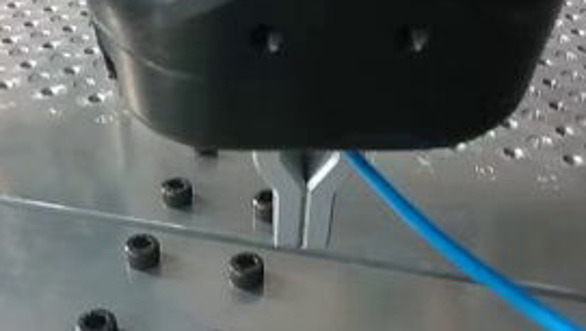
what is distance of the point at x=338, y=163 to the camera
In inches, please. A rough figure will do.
Roughly 6 inches.
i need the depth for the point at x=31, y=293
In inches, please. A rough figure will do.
Looks like 7 inches.
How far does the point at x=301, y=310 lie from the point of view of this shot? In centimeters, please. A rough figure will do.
Roughly 17 centimeters from the viewpoint.
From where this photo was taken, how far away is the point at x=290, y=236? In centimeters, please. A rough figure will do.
16 centimeters or so.
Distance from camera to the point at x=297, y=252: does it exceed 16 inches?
No.
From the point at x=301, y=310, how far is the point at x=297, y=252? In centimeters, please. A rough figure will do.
Around 2 centimeters.
